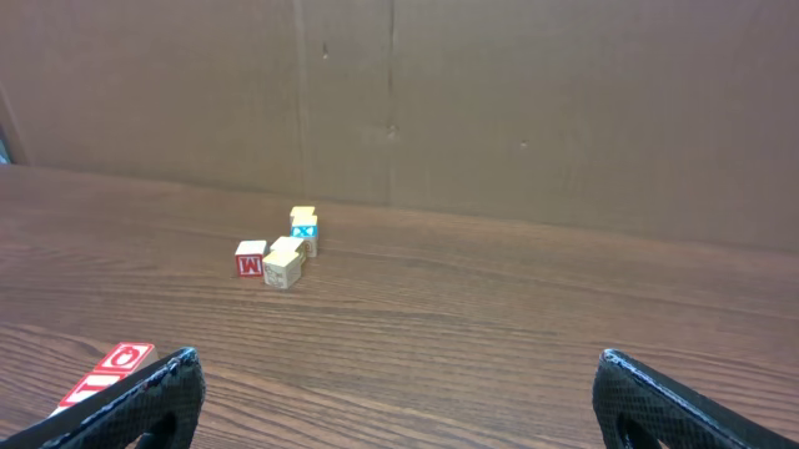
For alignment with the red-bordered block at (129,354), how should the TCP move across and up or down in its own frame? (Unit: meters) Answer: 0.205 meters left and 0.149 meters down.
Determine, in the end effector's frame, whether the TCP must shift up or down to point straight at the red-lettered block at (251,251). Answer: Down.
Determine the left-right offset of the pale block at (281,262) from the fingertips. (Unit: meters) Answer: 0.125 meters left.
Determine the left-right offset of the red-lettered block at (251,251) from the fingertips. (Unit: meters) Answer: 0.164 meters left.
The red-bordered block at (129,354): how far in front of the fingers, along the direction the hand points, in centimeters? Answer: 16.4 centimeters.
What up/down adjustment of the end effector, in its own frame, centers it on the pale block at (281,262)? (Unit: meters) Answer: 0.148 meters down.
